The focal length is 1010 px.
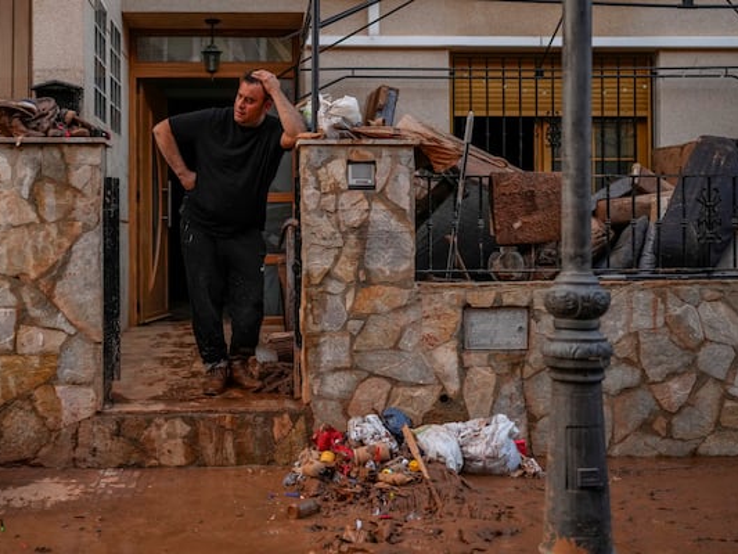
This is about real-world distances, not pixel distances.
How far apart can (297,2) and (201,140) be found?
12.4 feet

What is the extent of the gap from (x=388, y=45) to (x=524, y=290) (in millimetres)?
4163

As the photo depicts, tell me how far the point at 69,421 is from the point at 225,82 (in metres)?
6.62

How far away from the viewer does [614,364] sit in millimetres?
6349

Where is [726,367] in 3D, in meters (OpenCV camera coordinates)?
(2.29, 0.58, 6.42)

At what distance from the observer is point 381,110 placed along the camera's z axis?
8.88 meters

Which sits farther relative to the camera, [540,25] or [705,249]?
[540,25]

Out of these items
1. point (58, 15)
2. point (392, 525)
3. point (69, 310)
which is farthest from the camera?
point (58, 15)

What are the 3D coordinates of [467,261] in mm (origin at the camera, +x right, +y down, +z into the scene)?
(719, -116, 7354)

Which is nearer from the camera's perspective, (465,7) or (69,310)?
(69,310)

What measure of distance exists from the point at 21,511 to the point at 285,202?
5.71m

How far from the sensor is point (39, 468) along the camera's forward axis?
6.06 metres

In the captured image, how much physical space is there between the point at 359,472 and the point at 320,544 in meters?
0.91

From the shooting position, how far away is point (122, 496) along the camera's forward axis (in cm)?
556

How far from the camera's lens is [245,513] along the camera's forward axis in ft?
17.3

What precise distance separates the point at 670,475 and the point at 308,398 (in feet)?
7.38

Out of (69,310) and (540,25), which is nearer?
(69,310)

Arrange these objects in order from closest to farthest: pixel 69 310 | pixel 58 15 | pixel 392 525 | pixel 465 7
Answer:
pixel 392 525 < pixel 69 310 < pixel 58 15 < pixel 465 7

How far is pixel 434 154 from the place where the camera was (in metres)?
6.62

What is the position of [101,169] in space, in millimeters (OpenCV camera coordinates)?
(-1610, -647, 6094)

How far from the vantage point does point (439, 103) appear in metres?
9.84

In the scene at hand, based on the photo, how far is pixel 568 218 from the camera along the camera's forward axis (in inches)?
160

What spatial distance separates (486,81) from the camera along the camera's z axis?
9805 mm
